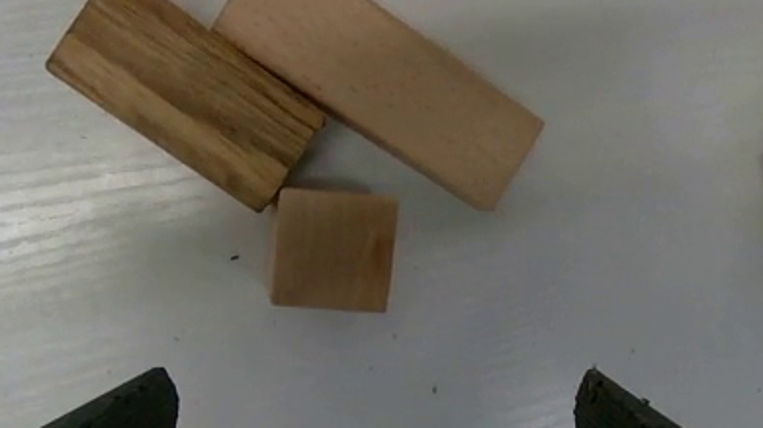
If the box drawn around the small tan cube seen at (x=335, y=249) is expanded until it covers the dark streaked block seen at (x=186, y=88) too, which vertical edge of the box stays where it was, the left or right one?
Right.
The arm sets a ruler down so it separates the dark streaked block seen at (x=186, y=88) from the long light block seen at (x=378, y=71). Which side of the ruler is the long light block seen at (x=378, y=71) on in the image, right or left?
Right.
